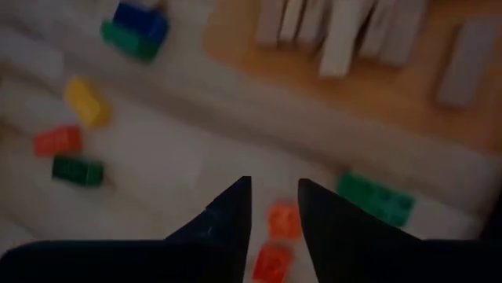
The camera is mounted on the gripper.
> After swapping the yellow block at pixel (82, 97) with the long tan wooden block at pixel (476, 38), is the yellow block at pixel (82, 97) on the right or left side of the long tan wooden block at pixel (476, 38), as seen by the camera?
right
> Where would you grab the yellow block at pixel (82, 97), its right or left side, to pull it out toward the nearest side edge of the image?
left
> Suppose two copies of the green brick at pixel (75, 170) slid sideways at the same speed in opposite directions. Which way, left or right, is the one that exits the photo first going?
left
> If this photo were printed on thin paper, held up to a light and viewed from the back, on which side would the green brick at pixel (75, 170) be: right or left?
right
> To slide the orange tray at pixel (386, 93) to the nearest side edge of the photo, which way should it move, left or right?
right
